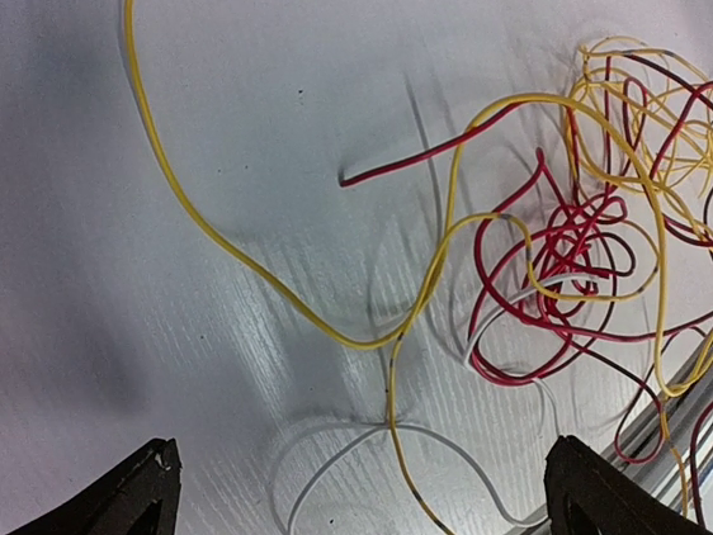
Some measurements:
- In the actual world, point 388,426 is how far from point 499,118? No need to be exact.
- 11 centimeters
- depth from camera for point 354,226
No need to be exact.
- 12 centimeters
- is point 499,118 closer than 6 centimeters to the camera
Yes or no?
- No
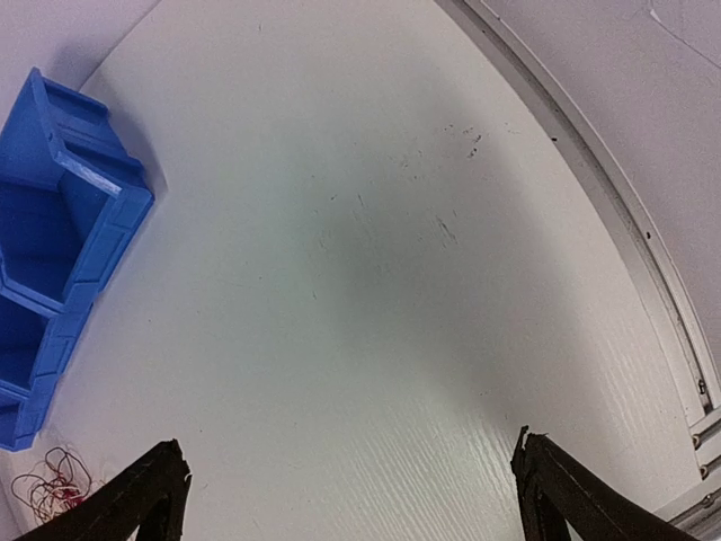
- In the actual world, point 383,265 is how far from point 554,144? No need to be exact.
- 14 centimeters
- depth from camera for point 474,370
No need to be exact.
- 23 centimeters
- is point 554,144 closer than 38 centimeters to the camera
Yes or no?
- Yes
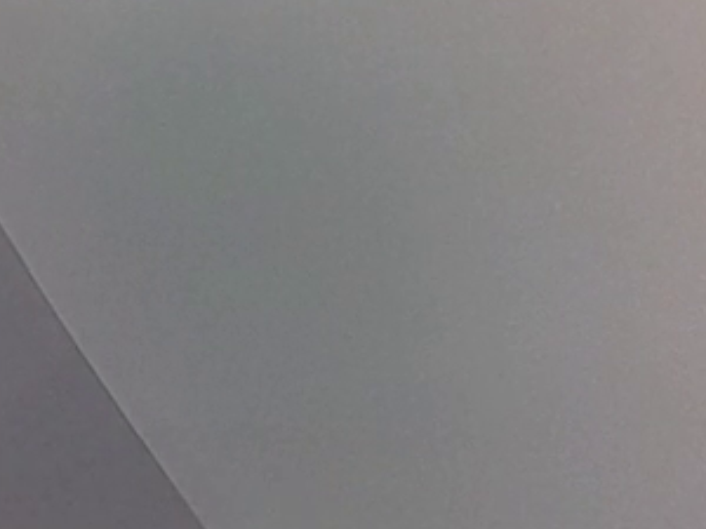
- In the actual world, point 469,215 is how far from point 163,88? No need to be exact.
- 21 centimeters
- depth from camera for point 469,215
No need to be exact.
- 37 centimeters
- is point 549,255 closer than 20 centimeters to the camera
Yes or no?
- No
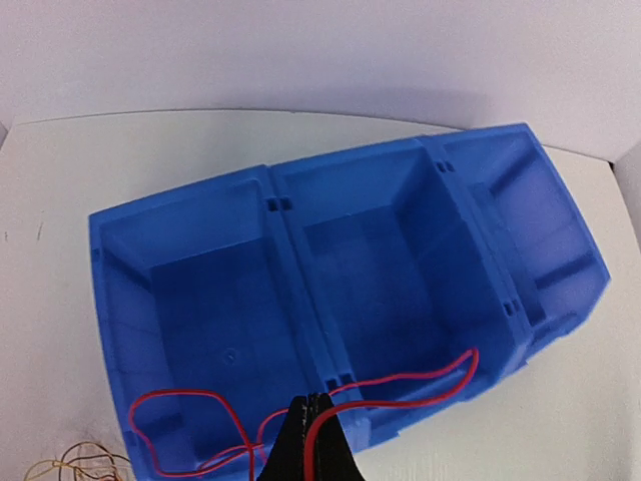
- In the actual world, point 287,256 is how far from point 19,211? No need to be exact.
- 39 centimeters
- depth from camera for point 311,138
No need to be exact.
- 42 centimeters
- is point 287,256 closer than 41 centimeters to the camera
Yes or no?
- Yes
